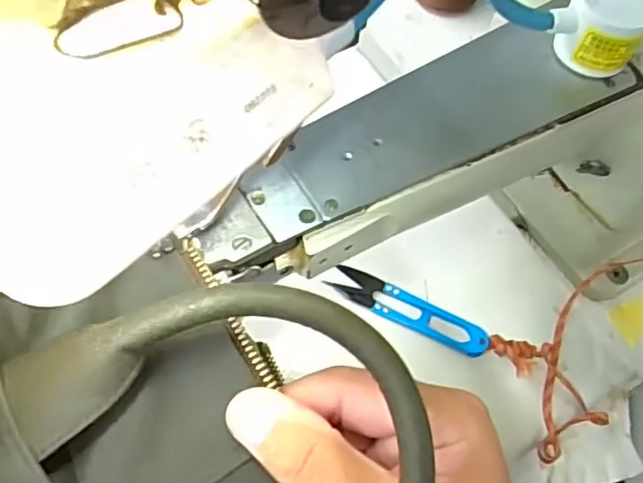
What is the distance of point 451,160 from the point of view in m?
0.264

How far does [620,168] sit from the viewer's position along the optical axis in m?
0.327

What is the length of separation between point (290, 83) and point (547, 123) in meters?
0.181

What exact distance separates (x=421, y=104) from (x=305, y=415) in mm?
149

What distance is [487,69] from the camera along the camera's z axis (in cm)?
28.8

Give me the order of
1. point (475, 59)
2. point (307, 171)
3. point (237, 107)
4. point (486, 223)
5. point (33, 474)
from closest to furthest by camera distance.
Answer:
point (237, 107) < point (33, 474) < point (307, 171) < point (475, 59) < point (486, 223)

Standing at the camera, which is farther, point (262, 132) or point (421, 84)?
point (421, 84)

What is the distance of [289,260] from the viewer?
255mm

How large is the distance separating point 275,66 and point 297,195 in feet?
0.410

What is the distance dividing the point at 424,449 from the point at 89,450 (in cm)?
10.9

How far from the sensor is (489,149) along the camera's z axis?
268 mm

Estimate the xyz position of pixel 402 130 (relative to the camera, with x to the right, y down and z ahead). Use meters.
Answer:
(0.035, -0.047, 0.268)

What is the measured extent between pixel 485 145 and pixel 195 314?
149 mm

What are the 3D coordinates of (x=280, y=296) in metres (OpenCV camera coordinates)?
(-0.012, 0.017, 0.187)

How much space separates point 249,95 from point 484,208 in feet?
0.999

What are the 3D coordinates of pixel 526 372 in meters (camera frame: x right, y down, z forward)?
(0.116, 0.074, 0.347)

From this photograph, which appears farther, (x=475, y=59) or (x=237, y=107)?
(x=475, y=59)

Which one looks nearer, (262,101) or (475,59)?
(262,101)

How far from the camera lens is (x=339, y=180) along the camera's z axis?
0.255m

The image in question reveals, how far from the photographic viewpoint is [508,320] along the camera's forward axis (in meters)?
0.365

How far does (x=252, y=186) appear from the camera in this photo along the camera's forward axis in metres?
0.250

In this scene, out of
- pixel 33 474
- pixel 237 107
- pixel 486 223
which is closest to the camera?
pixel 237 107

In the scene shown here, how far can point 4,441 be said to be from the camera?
19.6 centimetres
